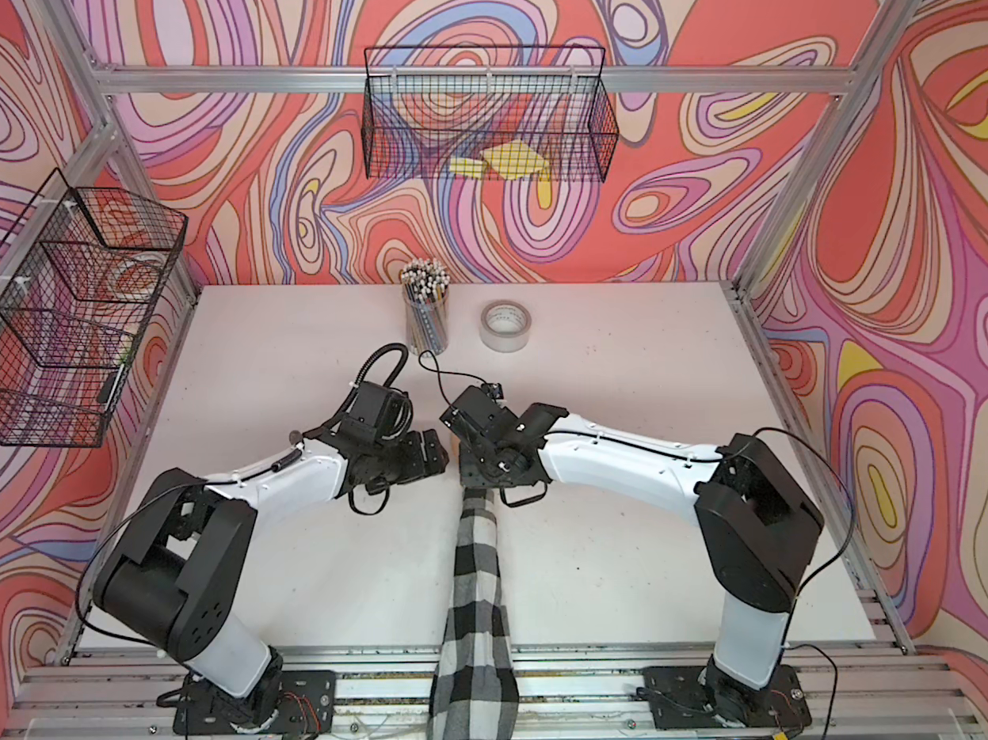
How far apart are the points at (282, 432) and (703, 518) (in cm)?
44.1
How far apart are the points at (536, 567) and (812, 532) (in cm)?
43.4
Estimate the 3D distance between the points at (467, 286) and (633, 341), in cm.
36.3
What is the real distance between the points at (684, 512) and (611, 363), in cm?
64.0
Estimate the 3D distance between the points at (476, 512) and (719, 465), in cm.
42.4
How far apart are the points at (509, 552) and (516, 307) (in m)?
0.468
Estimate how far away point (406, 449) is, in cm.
83.3
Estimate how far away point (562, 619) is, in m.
0.827
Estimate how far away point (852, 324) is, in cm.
94.4
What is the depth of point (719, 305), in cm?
122.0
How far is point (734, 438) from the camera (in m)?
0.518
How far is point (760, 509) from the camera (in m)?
0.525
